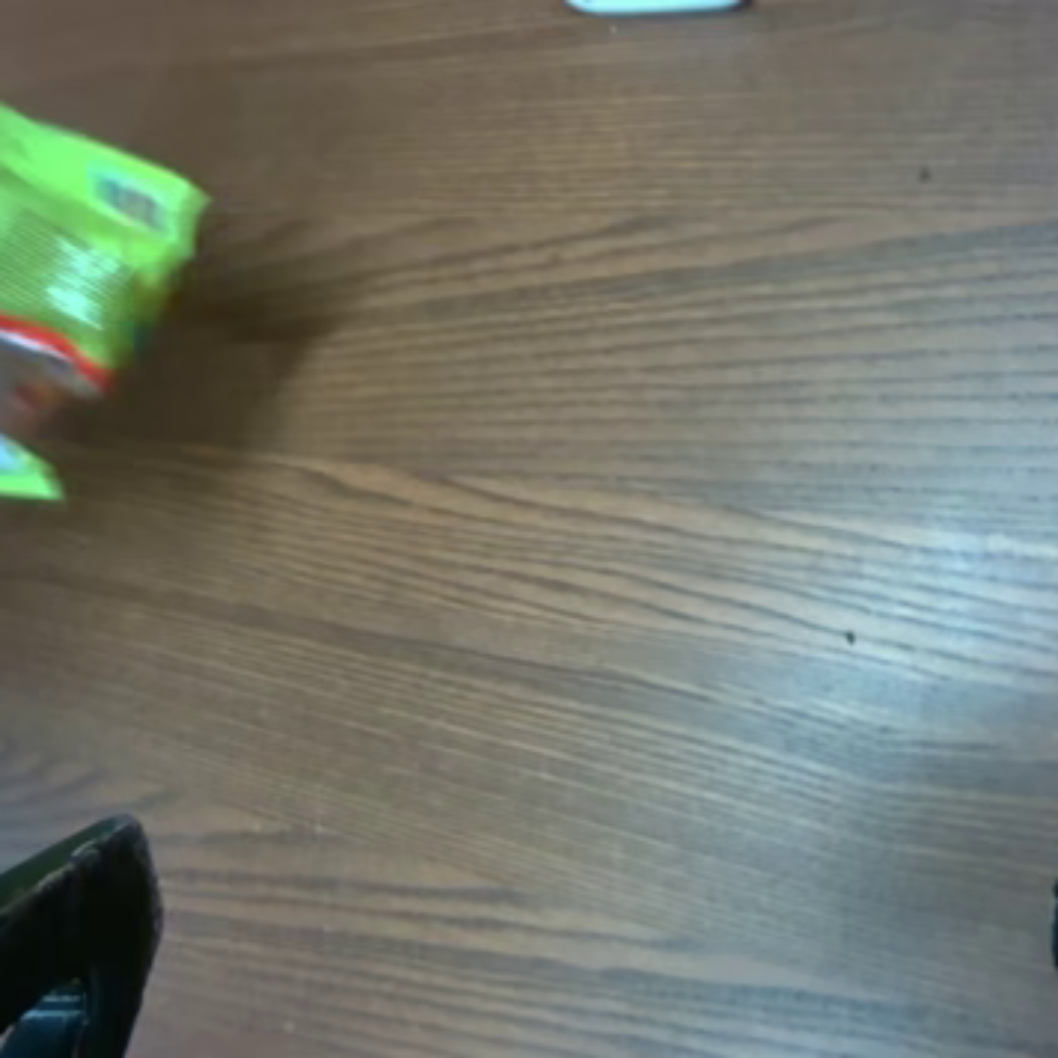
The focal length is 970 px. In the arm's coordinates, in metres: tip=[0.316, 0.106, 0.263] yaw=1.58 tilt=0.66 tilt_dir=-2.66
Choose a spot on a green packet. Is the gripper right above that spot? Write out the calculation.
Green packet: pixel (46, 221)
Spot straight below the gripper: (855, 726)
Error right in the picture ≈ -0.292 m
Error up in the picture ≈ 0.192 m
Picture right, in the arm's axes = (cos(yaw), sin(yaw)) = (cos(1.58), sin(1.58)) = (-0.009, 1.000)
Picture up, in the arm's axes = (-sin(yaw), cos(yaw)) = (-1.000, -0.009)
Move = error right * picture right + error up * picture up = -0.292 * (-0.009, 1.000) + 0.192 * (-1.000, -0.009) = (-0.189, -0.294) m
Target = tip + move = (0.316, 0.106) + (-0.189, -0.294) = (0.127, -0.188) m
Length of the move = sqrt((-0.189)^2 + (-0.294)^2) = 0.350 m
Lined up (within 0.02 m)? 0.350 >= 0.02, so no
